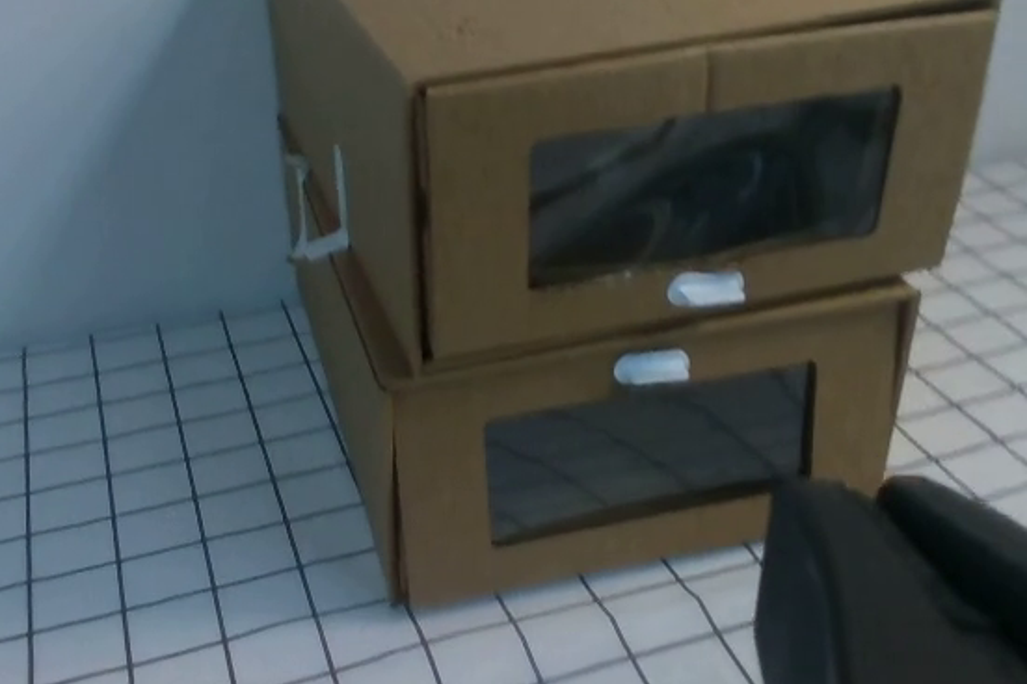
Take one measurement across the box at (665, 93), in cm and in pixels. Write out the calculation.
Real size: about 37.1 cm
Opposite edges: (297, 140), (989, 52)
Size in the image = sqrt((989 - 297)^2 + (140 - 52)^2) = 698 px
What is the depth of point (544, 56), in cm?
43.9
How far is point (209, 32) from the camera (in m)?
0.722
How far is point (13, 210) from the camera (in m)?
0.750
